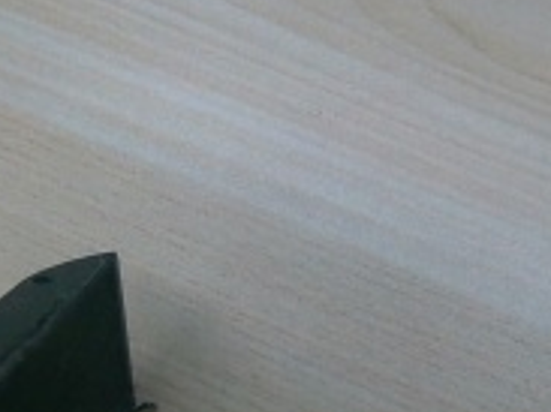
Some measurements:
Seen from the camera, pixel x=417, y=224 lies at a depth of 0.11 meters.
The 3D distance between pixel x=118, y=193 and pixel x=118, y=380 comes to 0.04 meters.
The segment joining pixel x=417, y=224 and pixel x=7, y=221 has a length of 0.07 meters.
